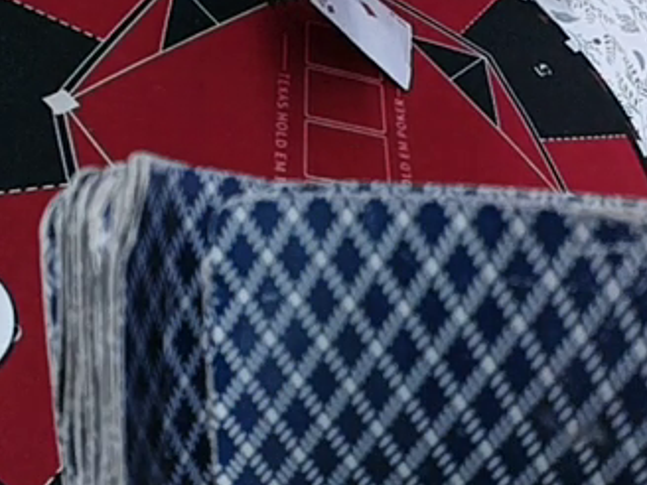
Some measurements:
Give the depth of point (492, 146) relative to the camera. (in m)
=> The camera is 0.38 m from point (492, 146).
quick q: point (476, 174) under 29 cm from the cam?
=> no
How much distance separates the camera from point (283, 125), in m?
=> 0.34 m, roughly.
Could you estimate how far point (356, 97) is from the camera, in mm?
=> Roughly 362 mm from the viewpoint.
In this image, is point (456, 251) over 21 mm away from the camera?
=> yes
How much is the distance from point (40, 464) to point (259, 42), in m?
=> It comes to 0.24 m.
